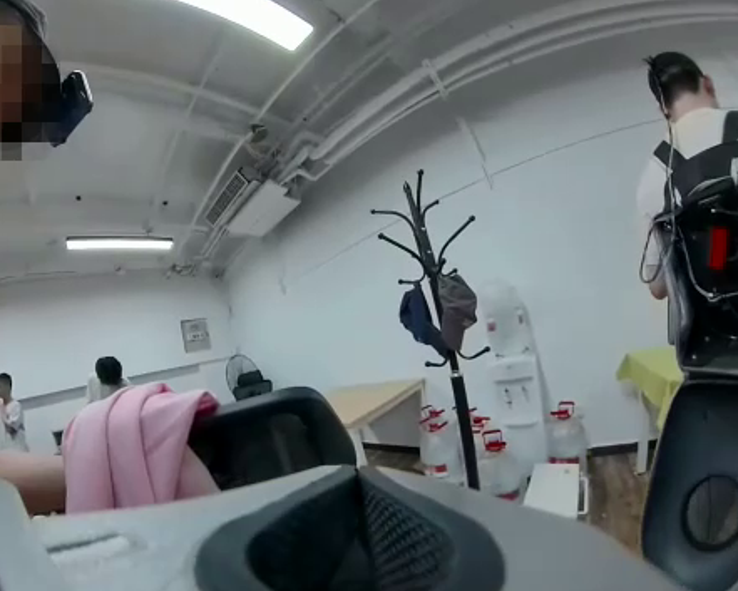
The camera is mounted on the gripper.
Q: Could you estimate how far the surface at (502, 245) is from the camera?
A: 1.77 m
Q: Say whether the surface at (424, 436) sits closer to the lens than the surface at (462, 195) does.
A: yes
Q: Straight-line distance, the surface at (452, 469) to the surface at (442, 146)?
A: 2.52 m
Q: In three-dimensional space, how far apart are the surface at (444, 148) and the surface at (462, 195)?
A: 0.47 m
Q: does the surface at (452, 469) sit closer to the lens than the surface at (141, 357) does
A: yes
Q: From the surface at (424, 436), how far is the surface at (141, 357)?
A: 4.13 m
Q: Given 3.7 m, is the surface at (442, 146) nearer the camera than that?
A: yes
Q: Give me the range from the camera to the surface at (444, 148).
A: 2.04 m
